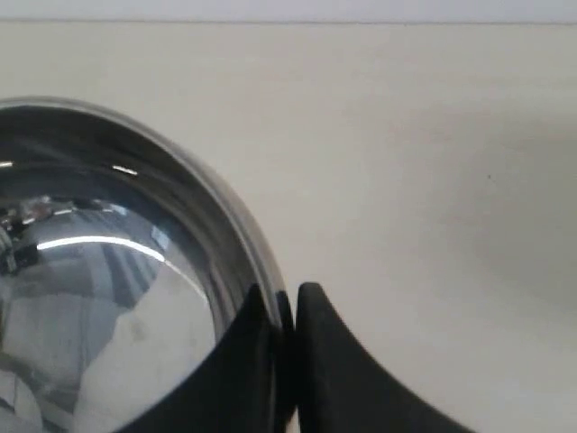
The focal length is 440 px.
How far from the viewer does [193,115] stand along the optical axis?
368mm

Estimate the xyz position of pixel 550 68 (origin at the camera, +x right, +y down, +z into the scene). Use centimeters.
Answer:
(19.4, -9.6, 33.1)

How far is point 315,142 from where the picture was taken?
1.117 feet

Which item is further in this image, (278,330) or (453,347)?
(453,347)

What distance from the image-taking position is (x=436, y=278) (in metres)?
0.288

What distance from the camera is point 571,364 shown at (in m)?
0.258

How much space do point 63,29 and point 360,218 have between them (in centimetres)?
34.3

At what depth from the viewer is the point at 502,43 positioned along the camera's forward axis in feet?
1.133

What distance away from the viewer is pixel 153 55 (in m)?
0.401

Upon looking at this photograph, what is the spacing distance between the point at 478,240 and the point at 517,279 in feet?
0.106

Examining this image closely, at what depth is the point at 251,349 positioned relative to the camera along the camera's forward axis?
84 millimetres

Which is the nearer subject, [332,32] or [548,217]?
[548,217]

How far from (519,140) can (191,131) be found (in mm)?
246

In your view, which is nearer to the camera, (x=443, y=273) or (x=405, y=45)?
(x=443, y=273)

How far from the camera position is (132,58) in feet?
1.326

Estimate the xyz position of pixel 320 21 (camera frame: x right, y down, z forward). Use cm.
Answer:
(2.8, -15.1, 38.2)

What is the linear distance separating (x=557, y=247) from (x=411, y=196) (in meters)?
0.094
